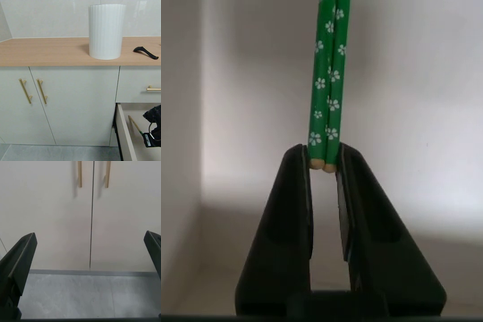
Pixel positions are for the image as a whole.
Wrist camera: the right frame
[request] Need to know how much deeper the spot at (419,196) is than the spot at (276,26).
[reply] 41 mm
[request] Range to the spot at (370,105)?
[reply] 210 mm
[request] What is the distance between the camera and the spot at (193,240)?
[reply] 225 mm
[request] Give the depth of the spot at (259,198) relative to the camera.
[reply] 234 mm
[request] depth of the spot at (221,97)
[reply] 209 mm
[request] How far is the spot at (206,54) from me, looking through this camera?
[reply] 199 mm
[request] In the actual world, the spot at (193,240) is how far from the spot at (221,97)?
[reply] 115 mm
